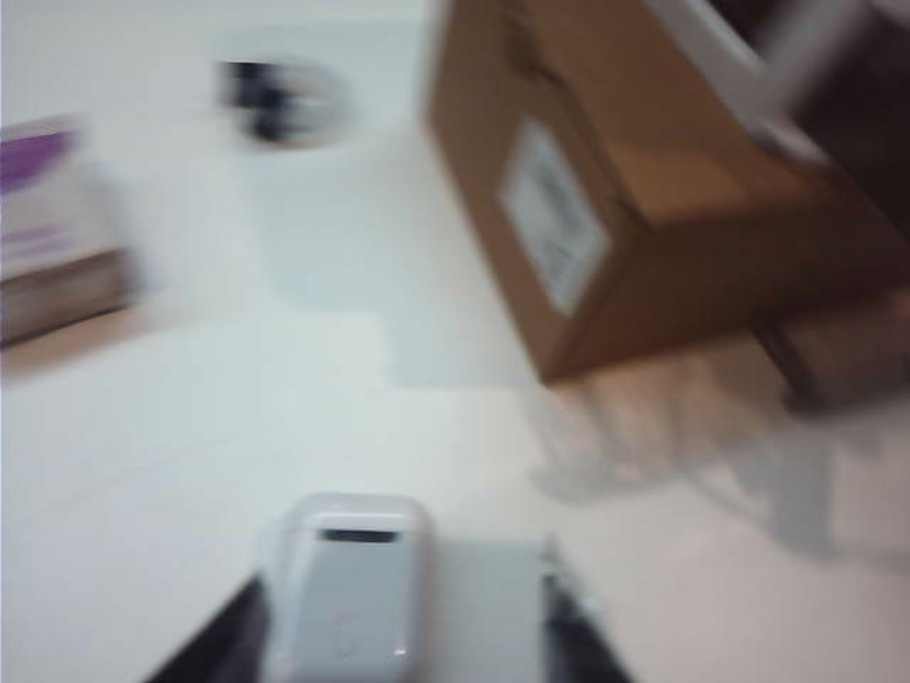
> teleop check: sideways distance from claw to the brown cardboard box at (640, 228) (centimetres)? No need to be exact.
right by 6 centimetres
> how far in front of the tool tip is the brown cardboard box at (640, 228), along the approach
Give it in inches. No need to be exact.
4 inches
